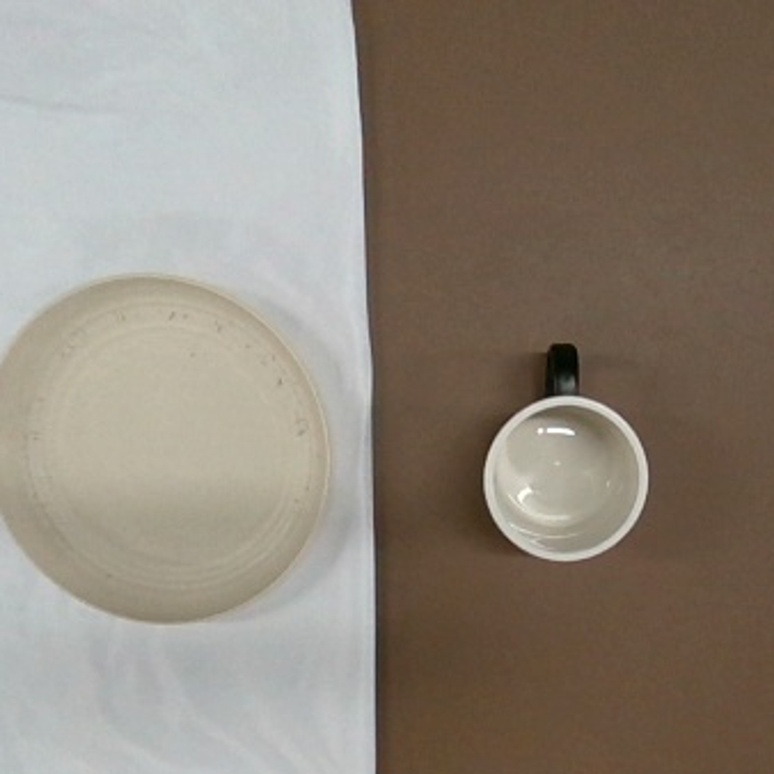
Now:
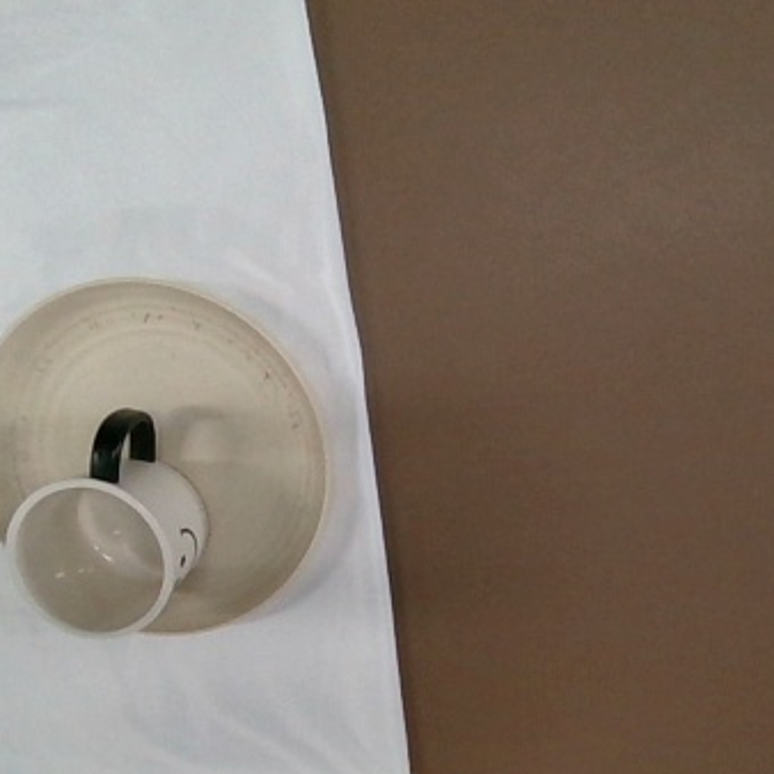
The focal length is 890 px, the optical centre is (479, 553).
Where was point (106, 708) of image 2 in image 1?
[80, 695]
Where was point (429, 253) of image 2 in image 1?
[446, 282]
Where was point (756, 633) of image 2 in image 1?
[728, 679]
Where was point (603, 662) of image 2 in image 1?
[576, 695]
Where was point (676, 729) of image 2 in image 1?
[642, 769]
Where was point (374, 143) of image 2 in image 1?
[406, 177]
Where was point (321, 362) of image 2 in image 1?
[333, 375]
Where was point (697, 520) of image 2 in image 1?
[678, 562]
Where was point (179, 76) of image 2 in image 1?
[232, 98]
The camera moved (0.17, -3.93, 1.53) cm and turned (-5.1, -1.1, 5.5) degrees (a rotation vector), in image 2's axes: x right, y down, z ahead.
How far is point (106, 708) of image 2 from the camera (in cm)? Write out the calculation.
Same point in image 1: (80, 695)
Lens distortion: small
Without the rotation = (80, 695) rotated by (5.1, 1.1, -5.5) degrees = (116, 650)
Disparity in y = 650 − 708 = -58 px
Pixels from centre = 650 − 553 = 97 px
Depth = (focal length × move down − pixels from centre × move ahead) ÷ disparity = (890 × (-3.93) − 97 × 1.53) ÷ (-58) = (-3497.7 − 148.41) ÷ (-58) = -3646.11 ÷ (-58) = 62.9 cm
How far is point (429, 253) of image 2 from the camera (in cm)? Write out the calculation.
Same point in image 1: (446, 282)
Lens distortion: small
Without the rotation = (446, 282) rotated by (5.1, 1.1, -5.5) degrees = (432, 197)
Disparity in y = 197 − 253 = -56 px
Pixels from centre = 197 − 553 = -356 px
Depth = (focal length × move down − pixels from centre × move ahead) ÷ disparity = (890 × (-3.93) − (-356) × 1.53) ÷ (-56) = (-3497.7 − (-544.68)) ÷ (-56) = -2953.02 ÷ (-56) = 52.7 cm
